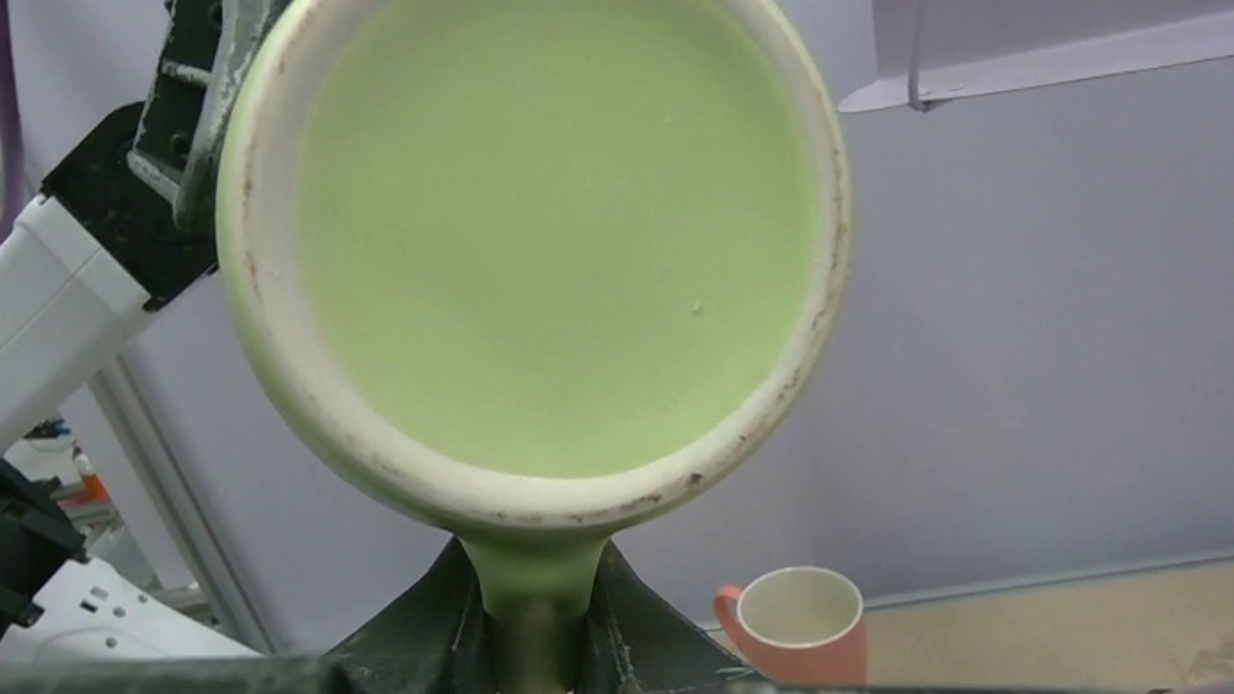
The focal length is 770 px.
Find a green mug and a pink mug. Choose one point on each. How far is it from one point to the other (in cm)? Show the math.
Green mug: at (532, 196), depth ~ 7.9 cm
Pink mug: at (793, 618), depth ~ 56.1 cm
Offset across the image ~ 24.0 cm
Depth offset = 56.1 - 7.9 = 48.2 cm
Total distance = sqrt(offset across the image**2 + depth offset**2) = sqrt(24.0**2 + 48.2**2) = 53.8 cm
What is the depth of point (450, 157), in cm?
7.8
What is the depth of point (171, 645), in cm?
39.9
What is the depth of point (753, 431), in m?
0.080
